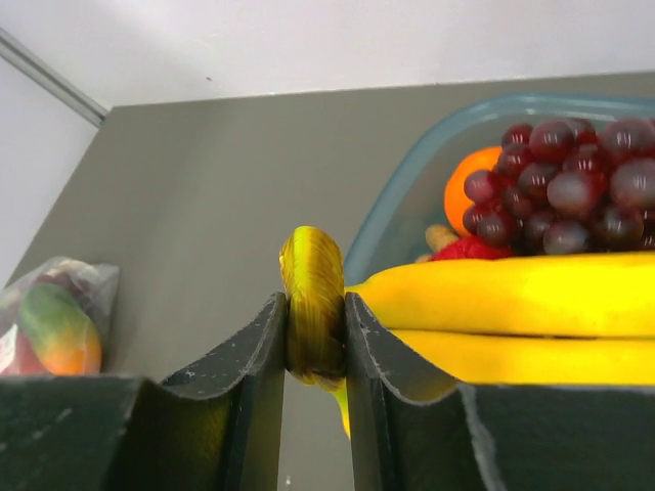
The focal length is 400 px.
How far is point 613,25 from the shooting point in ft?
1.007

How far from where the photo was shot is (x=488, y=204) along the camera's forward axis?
8.64 inches

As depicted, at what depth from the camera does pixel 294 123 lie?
49.0 centimetres

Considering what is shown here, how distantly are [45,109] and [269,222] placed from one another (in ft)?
1.809

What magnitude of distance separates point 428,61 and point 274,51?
0.585 feet

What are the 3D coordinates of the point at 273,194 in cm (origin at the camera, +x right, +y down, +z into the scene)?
(-6.1, -6.1, 45.3)

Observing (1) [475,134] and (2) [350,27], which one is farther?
(2) [350,27]

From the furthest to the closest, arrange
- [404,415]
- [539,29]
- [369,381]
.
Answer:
[539,29]
[369,381]
[404,415]

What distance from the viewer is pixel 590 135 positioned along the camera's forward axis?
0.187 m

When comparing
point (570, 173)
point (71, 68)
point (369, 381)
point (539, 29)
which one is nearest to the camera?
point (369, 381)

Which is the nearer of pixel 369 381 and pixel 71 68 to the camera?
pixel 369 381

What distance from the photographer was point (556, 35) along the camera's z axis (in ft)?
1.082

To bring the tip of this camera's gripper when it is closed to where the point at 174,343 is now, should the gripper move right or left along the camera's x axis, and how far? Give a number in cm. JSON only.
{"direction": "left", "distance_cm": 15.9}

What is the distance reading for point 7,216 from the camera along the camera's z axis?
26.75 inches

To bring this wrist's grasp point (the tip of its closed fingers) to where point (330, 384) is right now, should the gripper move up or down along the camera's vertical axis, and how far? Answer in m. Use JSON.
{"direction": "down", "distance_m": 0.024}

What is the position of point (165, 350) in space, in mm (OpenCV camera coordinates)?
(-173, 109, 427)

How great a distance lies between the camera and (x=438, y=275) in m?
0.188

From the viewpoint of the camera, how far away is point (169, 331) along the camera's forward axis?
1.430ft

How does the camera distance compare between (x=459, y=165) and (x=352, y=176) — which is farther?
(x=352, y=176)

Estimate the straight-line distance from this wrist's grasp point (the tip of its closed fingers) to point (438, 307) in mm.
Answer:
63

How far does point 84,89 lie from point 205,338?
0.571 metres

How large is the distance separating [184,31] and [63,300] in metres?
0.343

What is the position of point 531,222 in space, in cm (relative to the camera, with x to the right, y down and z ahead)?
(10.1, -1.3, 19.8)

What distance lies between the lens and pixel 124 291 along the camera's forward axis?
49.7 centimetres

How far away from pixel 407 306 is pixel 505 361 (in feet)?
0.153

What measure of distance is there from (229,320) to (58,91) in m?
0.593

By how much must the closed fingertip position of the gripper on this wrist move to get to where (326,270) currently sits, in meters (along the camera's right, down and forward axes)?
(0.004, -0.013, -0.017)
